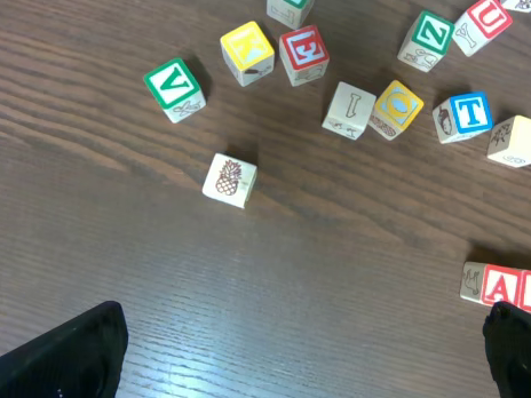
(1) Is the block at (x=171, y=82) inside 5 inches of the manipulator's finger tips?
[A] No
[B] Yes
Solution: [A]
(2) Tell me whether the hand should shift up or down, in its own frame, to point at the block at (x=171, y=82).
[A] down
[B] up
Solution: [B]
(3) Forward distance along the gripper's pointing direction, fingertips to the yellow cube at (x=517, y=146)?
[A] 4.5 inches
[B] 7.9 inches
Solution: [B]
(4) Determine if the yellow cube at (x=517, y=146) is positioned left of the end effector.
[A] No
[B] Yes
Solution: [A]
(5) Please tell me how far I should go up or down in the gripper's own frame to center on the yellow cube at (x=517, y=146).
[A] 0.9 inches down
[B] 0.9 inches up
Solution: [A]
